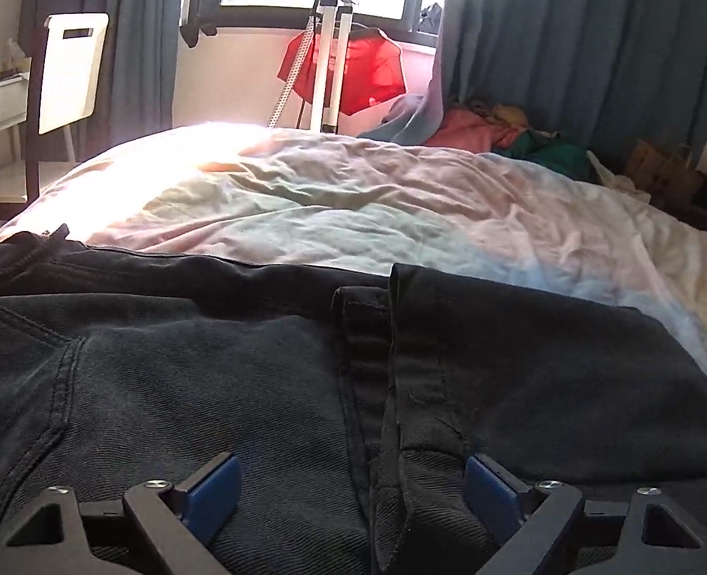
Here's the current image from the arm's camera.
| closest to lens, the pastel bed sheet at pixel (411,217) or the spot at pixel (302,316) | the spot at pixel (302,316) |
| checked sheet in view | no |
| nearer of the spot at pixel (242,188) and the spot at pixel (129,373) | the spot at pixel (129,373) |
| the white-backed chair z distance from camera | 1091 millimeters |
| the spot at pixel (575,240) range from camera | 574 millimeters |
